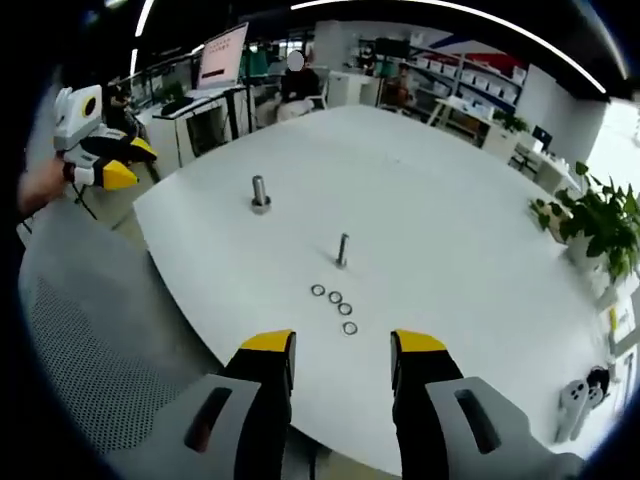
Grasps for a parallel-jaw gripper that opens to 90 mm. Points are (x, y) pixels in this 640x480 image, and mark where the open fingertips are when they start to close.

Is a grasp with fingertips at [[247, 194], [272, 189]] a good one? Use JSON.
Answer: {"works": true}

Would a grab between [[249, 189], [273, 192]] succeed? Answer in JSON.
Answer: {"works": true}

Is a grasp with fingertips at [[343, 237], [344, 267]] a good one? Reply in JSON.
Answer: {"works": true}

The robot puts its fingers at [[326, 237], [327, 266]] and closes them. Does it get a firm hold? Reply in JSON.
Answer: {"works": false, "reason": "misses"}

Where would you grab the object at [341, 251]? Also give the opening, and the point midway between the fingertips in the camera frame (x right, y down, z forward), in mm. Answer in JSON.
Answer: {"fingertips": [[335, 244], [349, 259]], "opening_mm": 32, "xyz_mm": [10, 16, 284]}

